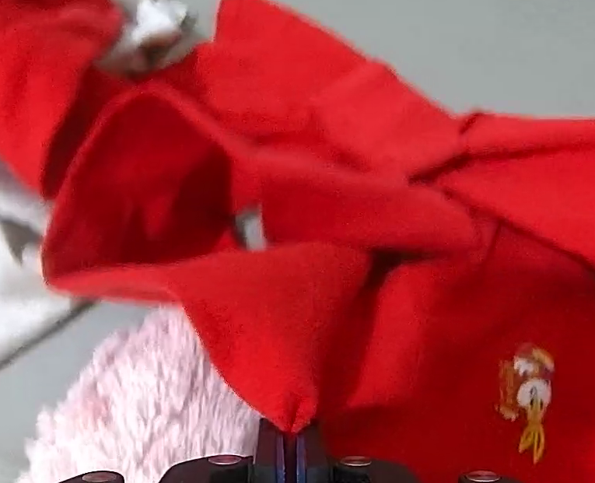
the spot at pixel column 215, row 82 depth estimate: 38.3 centimeters
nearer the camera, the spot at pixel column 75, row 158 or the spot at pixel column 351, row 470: The spot at pixel column 351, row 470
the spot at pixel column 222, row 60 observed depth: 39.7 centimeters
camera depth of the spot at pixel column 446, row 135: 34.0 centimeters
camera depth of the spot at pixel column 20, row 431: 25.1 centimeters
